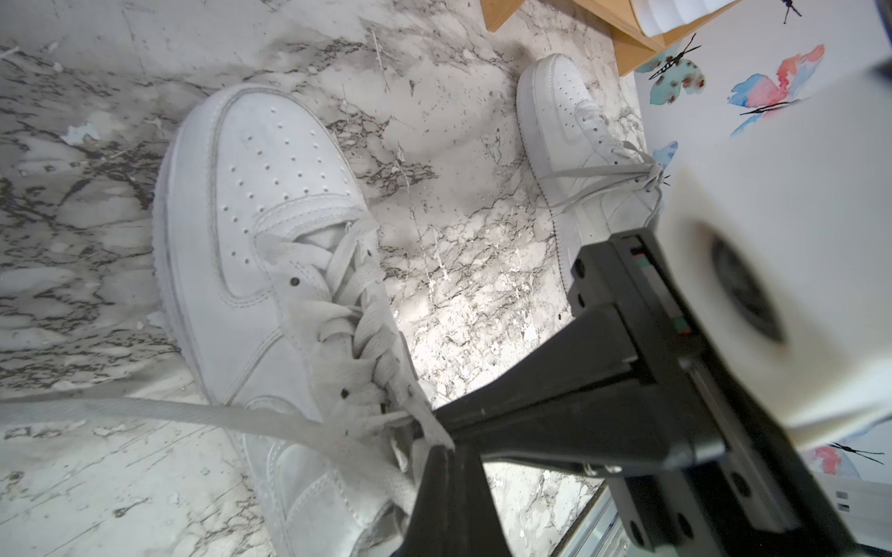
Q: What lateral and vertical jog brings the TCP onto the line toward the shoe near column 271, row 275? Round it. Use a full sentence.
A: To line the gripper up with the shoe near column 271, row 275, it should move 8 centimeters to the left and 3 centimeters up.
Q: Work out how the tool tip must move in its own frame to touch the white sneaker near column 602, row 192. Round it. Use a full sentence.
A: Relative to the gripper's fingertips, the white sneaker near column 602, row 192 is positioned 16 centimeters to the right, 2 centimeters up and 26 centimeters forward.
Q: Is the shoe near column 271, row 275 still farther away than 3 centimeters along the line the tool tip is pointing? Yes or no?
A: Yes.
